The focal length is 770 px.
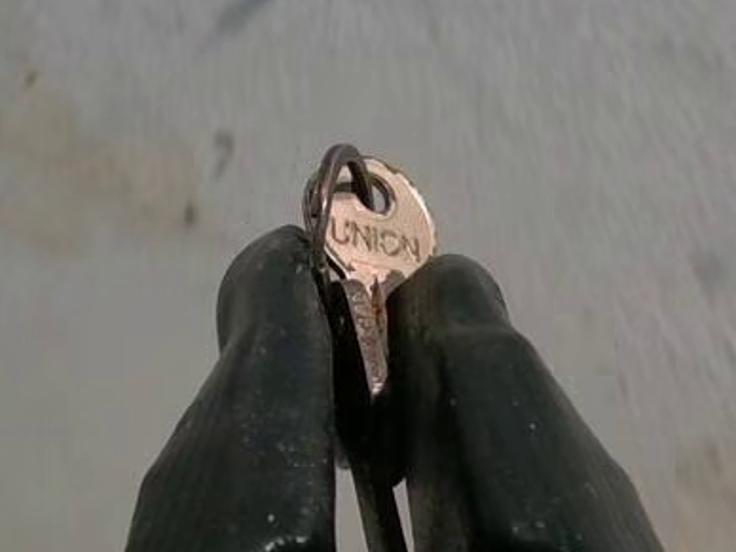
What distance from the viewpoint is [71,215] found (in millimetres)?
235

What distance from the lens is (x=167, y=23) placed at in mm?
213

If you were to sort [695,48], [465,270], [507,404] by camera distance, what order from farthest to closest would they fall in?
1. [695,48]
2. [465,270]
3. [507,404]

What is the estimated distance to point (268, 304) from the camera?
0.260 feet

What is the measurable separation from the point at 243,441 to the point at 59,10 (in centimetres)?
19.9

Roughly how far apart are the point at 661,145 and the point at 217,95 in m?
0.119

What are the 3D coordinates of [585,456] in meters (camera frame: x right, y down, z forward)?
(0.018, 0.015, 0.066)

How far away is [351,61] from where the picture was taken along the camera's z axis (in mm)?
204

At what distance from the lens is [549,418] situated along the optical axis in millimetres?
67

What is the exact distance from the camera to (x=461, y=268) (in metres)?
0.090

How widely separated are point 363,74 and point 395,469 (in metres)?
0.143

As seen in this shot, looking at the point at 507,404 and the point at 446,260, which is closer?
the point at 507,404

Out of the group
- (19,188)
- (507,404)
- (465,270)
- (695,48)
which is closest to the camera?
(507,404)

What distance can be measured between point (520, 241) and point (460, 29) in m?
0.058

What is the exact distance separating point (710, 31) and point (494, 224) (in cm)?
6.8

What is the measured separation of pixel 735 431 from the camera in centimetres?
20.8

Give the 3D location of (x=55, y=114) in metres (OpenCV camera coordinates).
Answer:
(-0.097, -0.050, 0.228)

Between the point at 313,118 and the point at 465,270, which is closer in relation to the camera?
the point at 465,270

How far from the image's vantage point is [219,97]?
0.215 m

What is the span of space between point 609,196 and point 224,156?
0.350 feet

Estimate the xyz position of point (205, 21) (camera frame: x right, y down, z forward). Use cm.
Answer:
(-4.6, -7.2, 21.0)

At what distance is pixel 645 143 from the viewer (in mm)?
194

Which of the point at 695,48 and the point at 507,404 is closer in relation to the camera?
the point at 507,404
